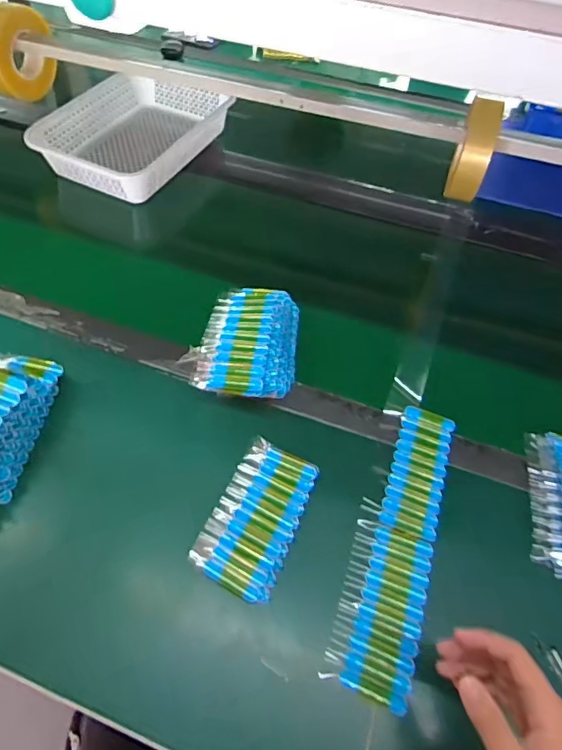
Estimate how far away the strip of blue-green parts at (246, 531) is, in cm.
53.9
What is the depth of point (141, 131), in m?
0.94
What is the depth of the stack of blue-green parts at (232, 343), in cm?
65.6
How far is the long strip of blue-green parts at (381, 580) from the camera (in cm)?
54.4
